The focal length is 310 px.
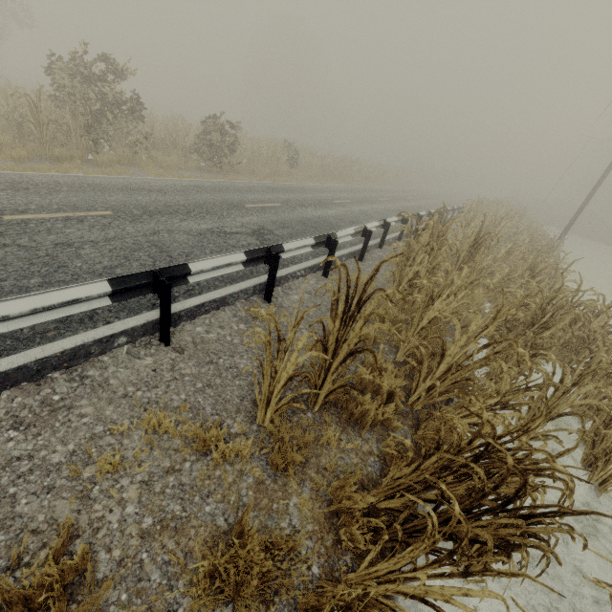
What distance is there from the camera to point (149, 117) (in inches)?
714

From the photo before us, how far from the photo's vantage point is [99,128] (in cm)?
1199

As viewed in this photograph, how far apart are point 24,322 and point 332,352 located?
2852 mm

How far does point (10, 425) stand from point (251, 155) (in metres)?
18.8

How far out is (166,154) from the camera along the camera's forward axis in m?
15.3

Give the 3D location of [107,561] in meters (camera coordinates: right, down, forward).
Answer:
(-1.33, 1.71, 2.04)

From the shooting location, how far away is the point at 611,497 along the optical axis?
13.8 feet

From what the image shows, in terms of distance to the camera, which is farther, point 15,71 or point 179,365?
point 15,71

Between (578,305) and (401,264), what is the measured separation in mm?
3722

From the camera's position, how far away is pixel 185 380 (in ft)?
11.6

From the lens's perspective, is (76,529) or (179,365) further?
(179,365)

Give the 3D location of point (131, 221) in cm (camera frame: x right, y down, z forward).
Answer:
(-368, -179, 646)

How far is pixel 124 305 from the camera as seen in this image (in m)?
4.14

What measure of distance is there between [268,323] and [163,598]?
195cm

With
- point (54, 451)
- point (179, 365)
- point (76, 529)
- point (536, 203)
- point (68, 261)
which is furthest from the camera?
point (536, 203)

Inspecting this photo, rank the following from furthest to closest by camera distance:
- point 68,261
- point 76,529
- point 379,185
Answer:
point 379,185 > point 68,261 > point 76,529

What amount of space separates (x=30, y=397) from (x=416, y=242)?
6784mm

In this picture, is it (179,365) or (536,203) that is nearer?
(179,365)

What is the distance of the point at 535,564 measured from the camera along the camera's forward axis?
318 cm

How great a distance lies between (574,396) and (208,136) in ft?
53.4

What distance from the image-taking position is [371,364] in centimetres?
438

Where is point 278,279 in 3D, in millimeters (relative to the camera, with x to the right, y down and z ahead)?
(-544, -525, 6113)
